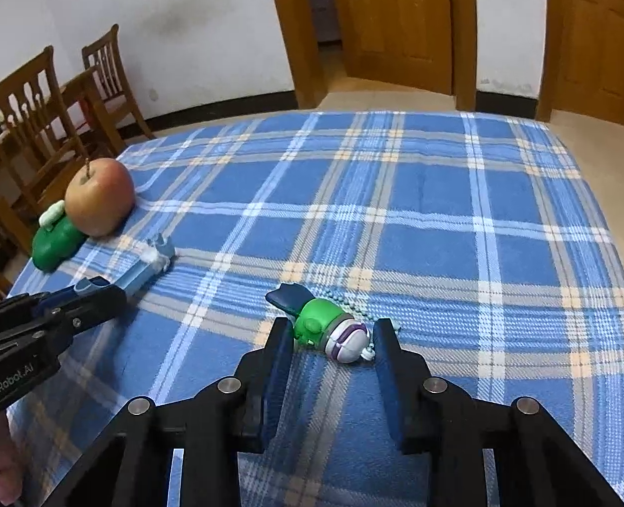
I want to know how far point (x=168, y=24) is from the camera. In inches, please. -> About 53 inches.
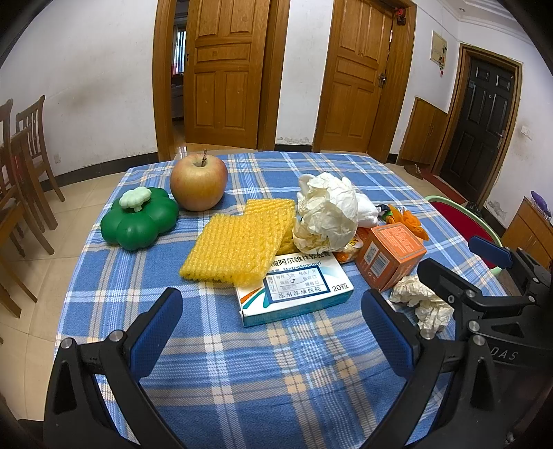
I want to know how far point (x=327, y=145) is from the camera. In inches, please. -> About 82 inches.
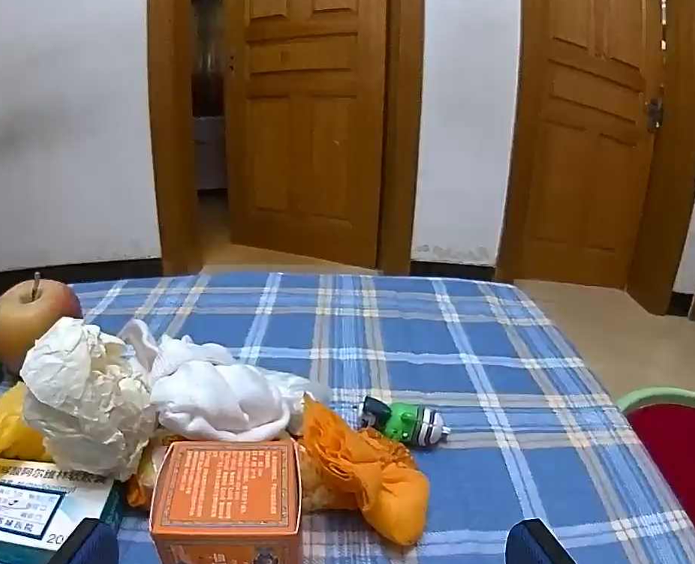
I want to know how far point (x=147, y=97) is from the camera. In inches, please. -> About 60 inches.
